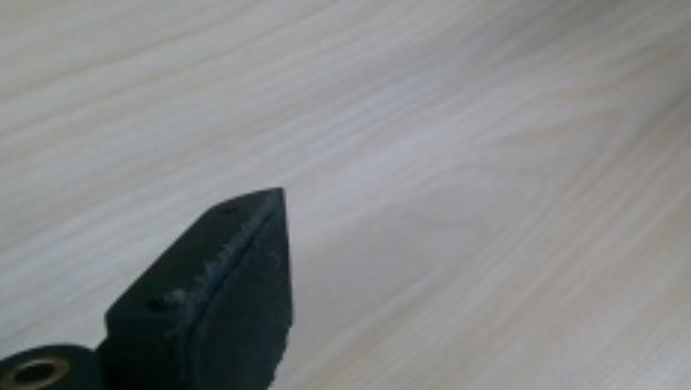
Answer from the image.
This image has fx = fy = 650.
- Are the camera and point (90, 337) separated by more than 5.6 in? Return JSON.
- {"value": true}
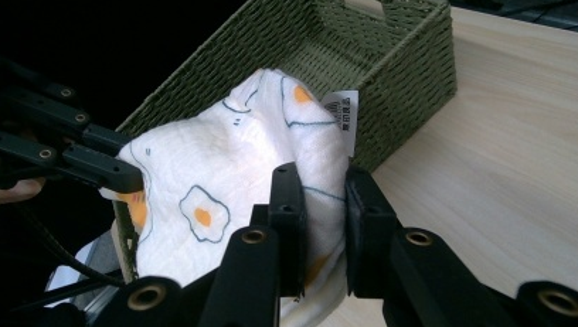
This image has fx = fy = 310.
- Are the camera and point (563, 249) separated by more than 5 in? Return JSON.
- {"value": true}
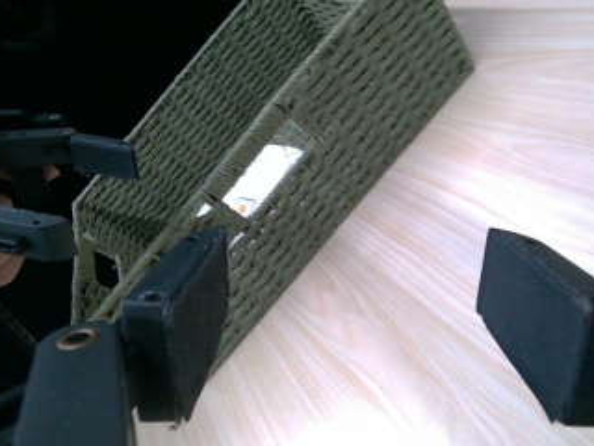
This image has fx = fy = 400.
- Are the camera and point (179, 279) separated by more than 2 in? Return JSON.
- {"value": true}
